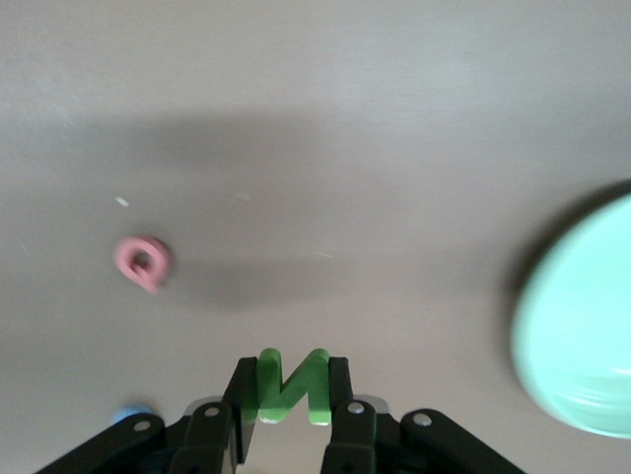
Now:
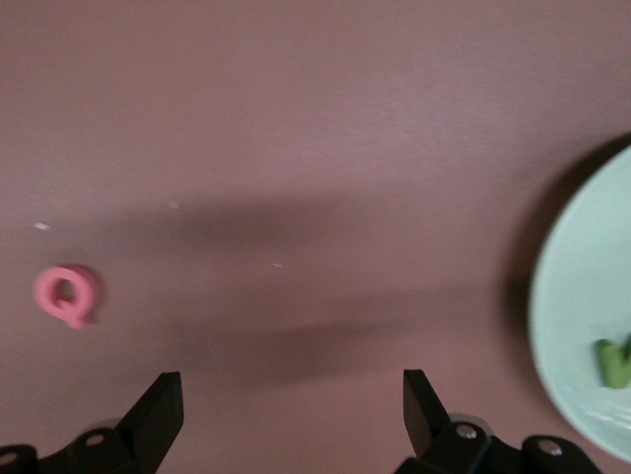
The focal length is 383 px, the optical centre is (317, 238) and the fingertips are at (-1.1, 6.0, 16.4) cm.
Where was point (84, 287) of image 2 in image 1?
[157, 256]
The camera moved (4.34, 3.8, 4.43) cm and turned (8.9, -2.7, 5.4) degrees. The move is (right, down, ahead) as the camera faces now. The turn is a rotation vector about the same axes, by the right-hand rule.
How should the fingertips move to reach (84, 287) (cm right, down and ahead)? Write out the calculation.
Match in image 1: (157, 256)
Lens distortion: small
Without the rotation = (157, 256) rotated by (-8.9, 2.7, -5.4) degrees = (180, 330)
Parallax in x = 180 - 84 = 96 px
Pixels from centre = 180 - 317 = -137 px
Depth = (focal length * move right - pixels from centre * move ahead) / parallax = (383 * 4.34 - (-137) * 4.43) / 96 = (1662.22 - (-606.91)) / 96 = 2269.13 / 96 = 23.6 cm
Right of the camera ~ -14.6 cm
Down from the camera ~ 3.0 cm
Offset = (right, down, depth) - fingertips = (-14.6, 3.0, 23.6) - (-1.1, 6.0, 16.4) = (-13.5, -3.0, 7.2) cm
Would closing now pinch that exact spot? no
